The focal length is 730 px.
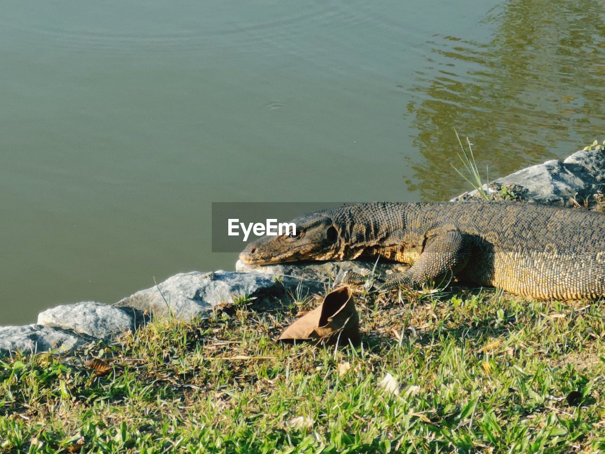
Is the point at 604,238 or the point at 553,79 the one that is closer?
the point at 604,238

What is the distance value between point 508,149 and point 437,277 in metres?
4.92

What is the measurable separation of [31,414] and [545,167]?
4923 mm

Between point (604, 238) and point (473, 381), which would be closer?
point (473, 381)

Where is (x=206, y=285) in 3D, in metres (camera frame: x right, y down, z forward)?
(-0.61, 0.37, 4.65)

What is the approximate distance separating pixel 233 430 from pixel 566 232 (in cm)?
290

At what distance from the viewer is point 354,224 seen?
5.50 m

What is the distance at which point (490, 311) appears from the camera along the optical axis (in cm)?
450

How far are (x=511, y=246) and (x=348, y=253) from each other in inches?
46.8

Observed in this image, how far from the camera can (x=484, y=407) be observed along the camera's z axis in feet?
10.8

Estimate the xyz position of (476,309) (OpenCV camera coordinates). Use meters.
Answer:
(1.07, 0.51, 4.53)

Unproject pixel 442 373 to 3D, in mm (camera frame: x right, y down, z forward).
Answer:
(697, 730, 3664)

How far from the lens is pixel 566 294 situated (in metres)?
4.87

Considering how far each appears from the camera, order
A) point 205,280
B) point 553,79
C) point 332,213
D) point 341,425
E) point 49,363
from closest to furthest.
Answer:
point 341,425 → point 49,363 → point 205,280 → point 332,213 → point 553,79

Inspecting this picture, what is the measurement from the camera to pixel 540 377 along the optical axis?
3.52 meters

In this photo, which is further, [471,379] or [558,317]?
[558,317]

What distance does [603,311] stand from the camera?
4512mm

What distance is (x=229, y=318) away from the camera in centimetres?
441

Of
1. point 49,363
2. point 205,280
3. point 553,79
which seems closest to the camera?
point 49,363

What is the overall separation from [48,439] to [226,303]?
148 centimetres

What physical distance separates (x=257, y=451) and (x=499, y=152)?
279 inches

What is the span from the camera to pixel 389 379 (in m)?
3.62

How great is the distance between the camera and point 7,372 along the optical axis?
3.83 metres
